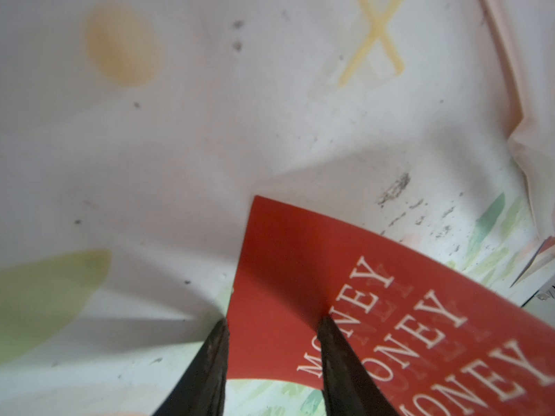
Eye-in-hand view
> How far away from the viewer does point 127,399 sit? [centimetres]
9.2 cm
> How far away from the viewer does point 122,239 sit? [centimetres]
6.1 cm
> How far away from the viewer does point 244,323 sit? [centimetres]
9.7 cm
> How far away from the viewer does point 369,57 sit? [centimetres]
6.5 cm
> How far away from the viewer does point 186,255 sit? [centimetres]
7.1 cm
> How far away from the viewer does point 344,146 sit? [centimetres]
7.6 cm
